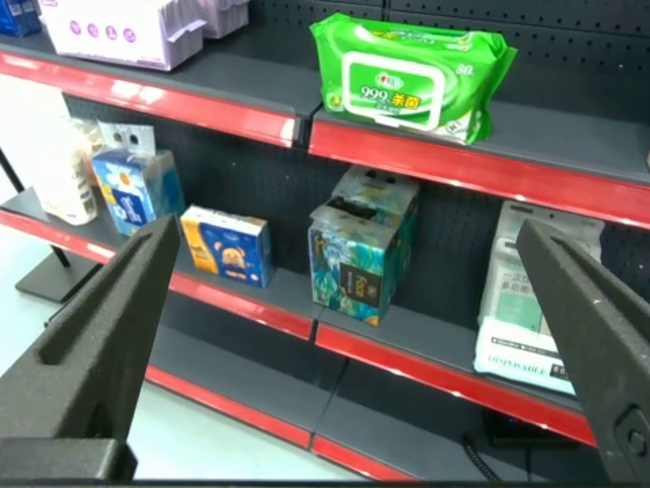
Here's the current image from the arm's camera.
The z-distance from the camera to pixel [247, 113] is 56 cm.
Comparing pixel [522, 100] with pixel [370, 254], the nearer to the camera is pixel [522, 100].
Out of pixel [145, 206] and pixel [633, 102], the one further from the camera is pixel [145, 206].
